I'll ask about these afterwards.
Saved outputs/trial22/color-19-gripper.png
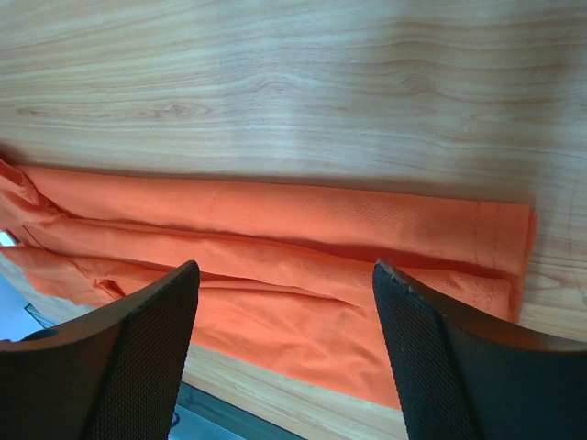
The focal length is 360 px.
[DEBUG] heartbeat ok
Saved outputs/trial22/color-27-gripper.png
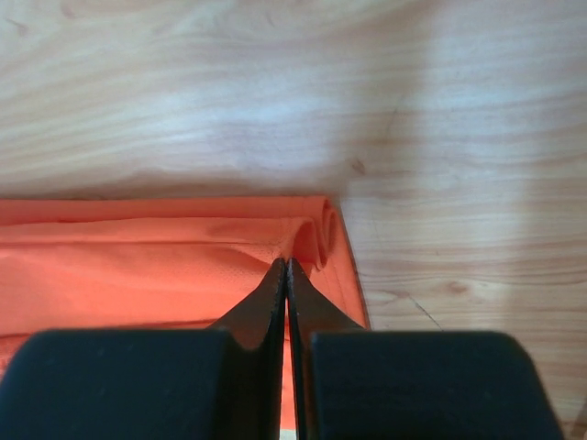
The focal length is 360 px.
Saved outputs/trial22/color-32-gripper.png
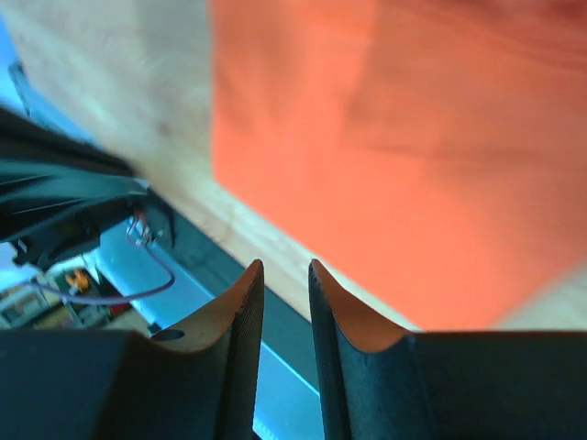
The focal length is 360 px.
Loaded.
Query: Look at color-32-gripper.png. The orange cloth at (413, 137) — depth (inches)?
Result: Estimated at 7.2 inches.
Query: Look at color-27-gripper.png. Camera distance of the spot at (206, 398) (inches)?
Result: Around 1.2 inches.
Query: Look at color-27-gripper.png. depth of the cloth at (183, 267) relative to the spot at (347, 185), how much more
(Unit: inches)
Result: Estimated 1.2 inches.
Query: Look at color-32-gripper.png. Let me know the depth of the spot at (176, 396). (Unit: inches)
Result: I'd estimate 1.7 inches.
